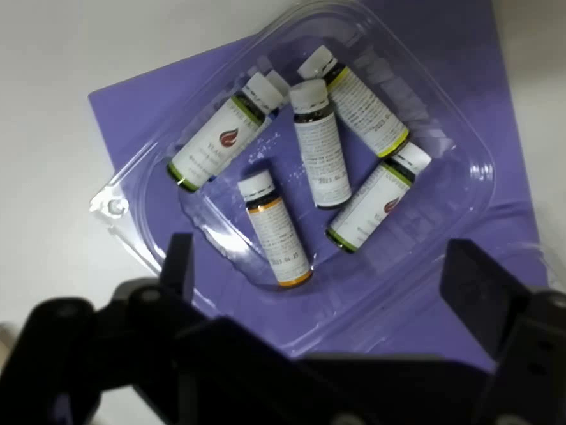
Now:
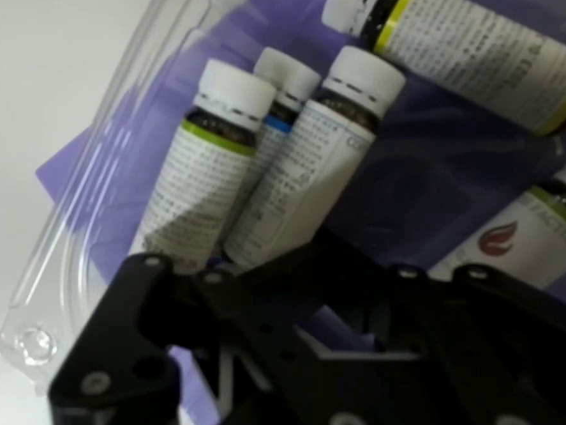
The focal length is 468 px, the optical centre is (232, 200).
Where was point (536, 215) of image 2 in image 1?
[340, 182]
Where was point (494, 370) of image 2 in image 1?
on the gripper
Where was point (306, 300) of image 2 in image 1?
on the gripper
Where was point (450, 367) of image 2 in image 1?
on the gripper
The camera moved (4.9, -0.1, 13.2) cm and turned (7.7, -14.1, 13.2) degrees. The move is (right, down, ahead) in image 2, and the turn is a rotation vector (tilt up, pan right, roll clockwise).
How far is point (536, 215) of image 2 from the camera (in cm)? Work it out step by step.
In image 1: (340, 182)
Lens distortion: small
Corrected for the turn = (340, 182) rotated by (-7.7, 14.1, -13.2) degrees = (470, 205)
Shift in x = 470 − 536 = -66 px
Pixels from centre = 470 − 232 = 238 px
Depth = (focal length × move right − pixels from centre × move ahead) / shift = (468 × 4.9 − 238 × 13.2) / (-66) = (2293.2 − 3141.6) / (-66) = -848.4 / (-66) = 12.9 cm
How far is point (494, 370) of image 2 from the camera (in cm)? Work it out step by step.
In image 1: it moves with the camera, so can't triangulate
Depth by eye ≈ 8.1 cm
